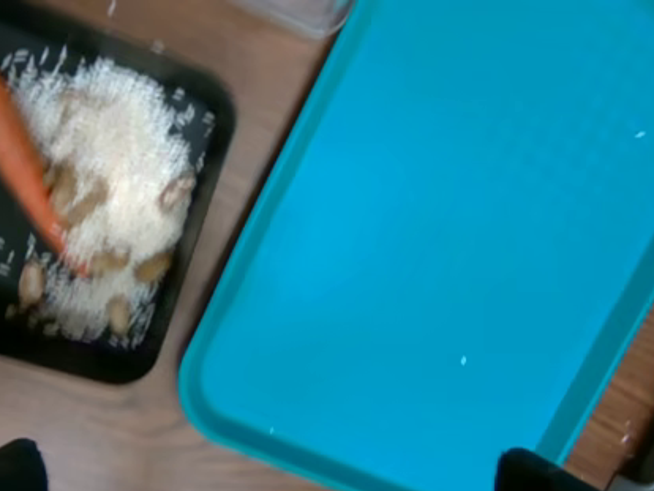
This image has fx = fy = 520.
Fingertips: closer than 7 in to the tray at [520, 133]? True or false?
False
